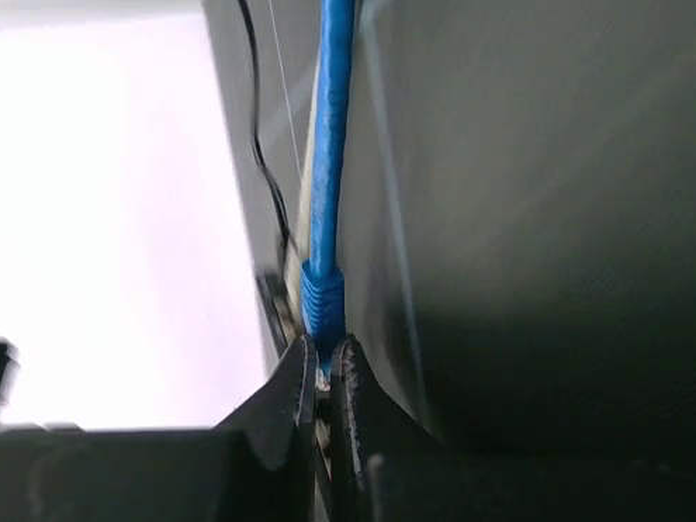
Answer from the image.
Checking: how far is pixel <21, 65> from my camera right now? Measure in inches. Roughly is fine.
20 inches
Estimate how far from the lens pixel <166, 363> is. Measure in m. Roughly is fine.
0.57 metres
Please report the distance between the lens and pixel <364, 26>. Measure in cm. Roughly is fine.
11 centimetres
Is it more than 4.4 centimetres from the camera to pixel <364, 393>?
Yes
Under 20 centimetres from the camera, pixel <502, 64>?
Yes
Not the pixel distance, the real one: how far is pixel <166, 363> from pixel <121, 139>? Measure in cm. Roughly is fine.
23 centimetres
